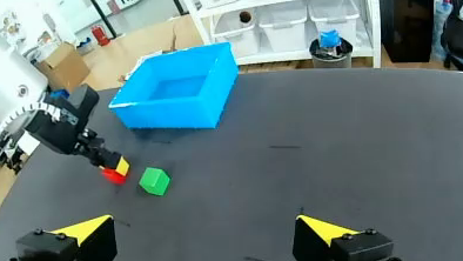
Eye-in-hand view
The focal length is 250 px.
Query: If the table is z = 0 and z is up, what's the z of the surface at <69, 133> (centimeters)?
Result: 14.1 centimeters
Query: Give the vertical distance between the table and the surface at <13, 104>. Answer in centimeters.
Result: 23.4 centimeters
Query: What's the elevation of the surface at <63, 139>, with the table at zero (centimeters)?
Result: 14.3 centimeters
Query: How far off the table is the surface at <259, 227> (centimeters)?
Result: 0.0 centimeters
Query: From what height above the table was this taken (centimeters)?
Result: 27.6 centimeters
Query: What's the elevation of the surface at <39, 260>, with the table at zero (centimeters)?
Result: 23.2 centimeters
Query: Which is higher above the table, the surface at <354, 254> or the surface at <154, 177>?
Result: The surface at <354, 254>
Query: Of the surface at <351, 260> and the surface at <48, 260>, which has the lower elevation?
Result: The surface at <351, 260>
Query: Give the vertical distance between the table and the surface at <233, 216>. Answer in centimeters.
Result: 0.0 centimeters
